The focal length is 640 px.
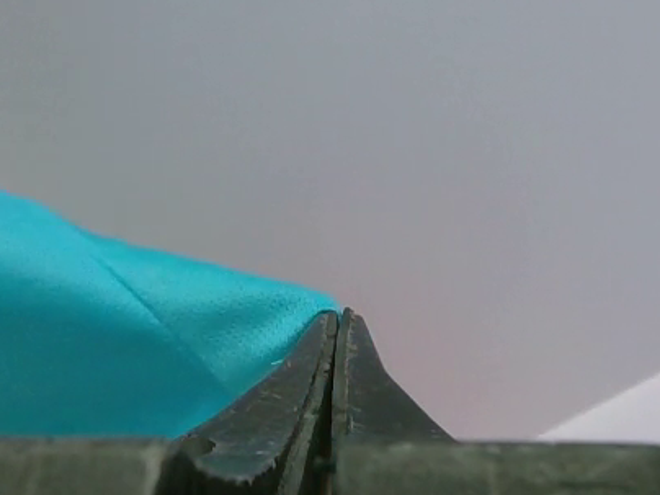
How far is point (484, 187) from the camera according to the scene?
0.521m

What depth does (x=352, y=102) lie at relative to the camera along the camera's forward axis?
512 mm

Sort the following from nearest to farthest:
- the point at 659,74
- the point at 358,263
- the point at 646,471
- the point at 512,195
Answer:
1. the point at 646,471
2. the point at 659,74
3. the point at 512,195
4. the point at 358,263

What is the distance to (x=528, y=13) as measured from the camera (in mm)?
439

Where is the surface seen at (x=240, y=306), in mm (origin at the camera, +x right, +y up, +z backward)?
(-30, -20, -218)

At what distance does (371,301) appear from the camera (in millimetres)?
624

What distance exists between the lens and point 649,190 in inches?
19.01

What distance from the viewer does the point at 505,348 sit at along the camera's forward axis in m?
0.611

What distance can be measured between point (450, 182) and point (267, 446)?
470mm

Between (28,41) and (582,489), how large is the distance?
0.631m

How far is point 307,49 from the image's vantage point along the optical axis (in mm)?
498

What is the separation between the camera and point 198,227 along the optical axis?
63.3cm

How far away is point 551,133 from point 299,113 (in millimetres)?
201

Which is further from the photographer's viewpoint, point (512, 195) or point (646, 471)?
point (512, 195)

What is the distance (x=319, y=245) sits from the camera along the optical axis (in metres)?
0.603

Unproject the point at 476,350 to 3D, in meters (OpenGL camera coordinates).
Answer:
(0.143, -0.101, -0.622)

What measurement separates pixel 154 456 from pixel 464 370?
0.633 meters

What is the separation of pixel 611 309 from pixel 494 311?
0.103 meters

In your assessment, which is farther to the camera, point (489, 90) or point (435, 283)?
point (435, 283)

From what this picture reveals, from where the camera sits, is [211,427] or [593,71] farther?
[593,71]

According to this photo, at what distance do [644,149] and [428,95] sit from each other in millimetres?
166

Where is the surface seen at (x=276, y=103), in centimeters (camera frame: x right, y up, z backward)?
(-4.3, 11.8, -53.2)

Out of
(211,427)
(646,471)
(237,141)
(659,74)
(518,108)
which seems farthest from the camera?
(237,141)
